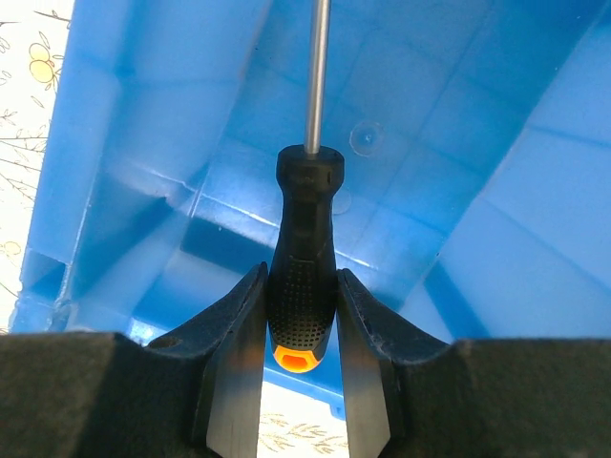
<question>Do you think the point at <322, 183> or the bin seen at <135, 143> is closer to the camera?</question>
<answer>The bin seen at <135, 143></answer>
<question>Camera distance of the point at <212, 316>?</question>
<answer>~9.3 centimeters</answer>
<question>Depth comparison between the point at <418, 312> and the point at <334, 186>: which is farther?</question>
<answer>The point at <418, 312></answer>
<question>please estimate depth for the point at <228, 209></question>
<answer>~19.2 centimeters</answer>
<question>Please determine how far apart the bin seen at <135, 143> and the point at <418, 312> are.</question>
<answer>~16.0 centimeters</answer>
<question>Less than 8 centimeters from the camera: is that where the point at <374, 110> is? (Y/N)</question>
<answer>N</answer>
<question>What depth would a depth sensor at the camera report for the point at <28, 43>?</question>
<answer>~16.6 centimeters</answer>
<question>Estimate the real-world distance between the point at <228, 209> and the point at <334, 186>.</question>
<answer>~8.9 centimeters</answer>
